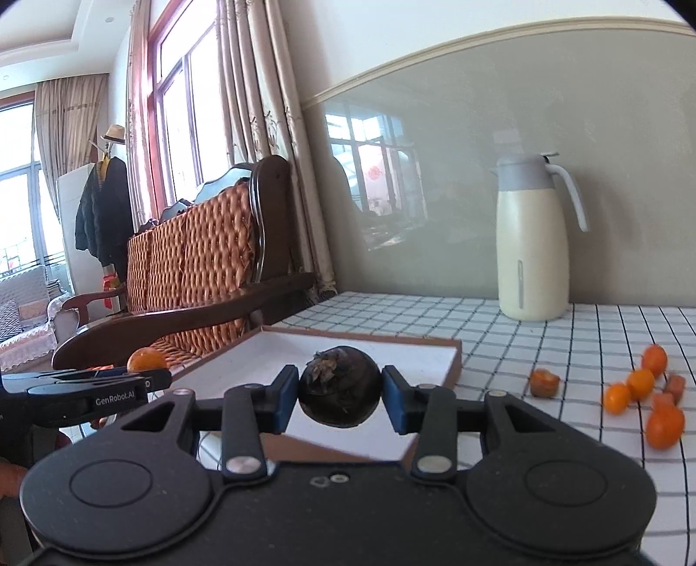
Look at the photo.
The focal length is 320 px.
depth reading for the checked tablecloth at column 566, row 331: 41.3 cm
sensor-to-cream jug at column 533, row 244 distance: 44.1 cm
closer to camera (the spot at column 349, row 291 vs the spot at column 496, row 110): the spot at column 496, row 110
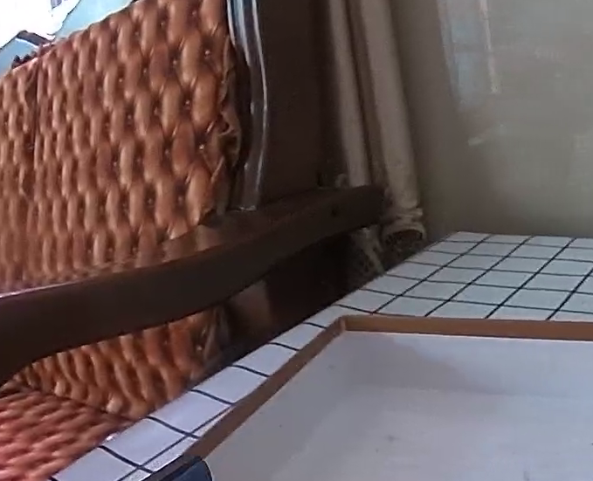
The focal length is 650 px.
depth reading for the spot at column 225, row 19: 68.1 cm
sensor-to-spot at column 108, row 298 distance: 46.5 cm
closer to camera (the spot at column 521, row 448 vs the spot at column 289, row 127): the spot at column 521, row 448
